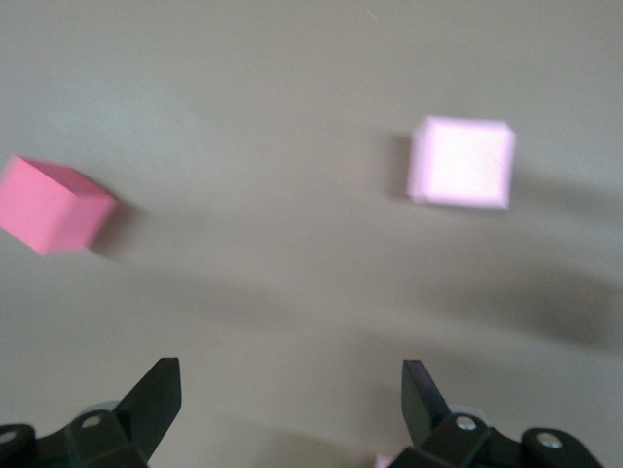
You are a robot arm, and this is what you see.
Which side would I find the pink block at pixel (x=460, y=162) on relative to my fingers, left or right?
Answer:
Right.
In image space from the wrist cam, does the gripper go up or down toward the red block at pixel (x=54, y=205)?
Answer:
Up.
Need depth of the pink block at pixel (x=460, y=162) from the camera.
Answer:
29.5 centimeters.
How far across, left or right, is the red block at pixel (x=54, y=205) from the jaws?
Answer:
20.7 centimeters to the left.
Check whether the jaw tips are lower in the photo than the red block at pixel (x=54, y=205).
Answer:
Yes.
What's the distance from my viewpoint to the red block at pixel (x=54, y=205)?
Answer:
31.1 centimeters.
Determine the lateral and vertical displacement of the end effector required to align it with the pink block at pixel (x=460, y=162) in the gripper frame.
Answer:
12.5 centimeters to the right; 11.0 centimeters up.
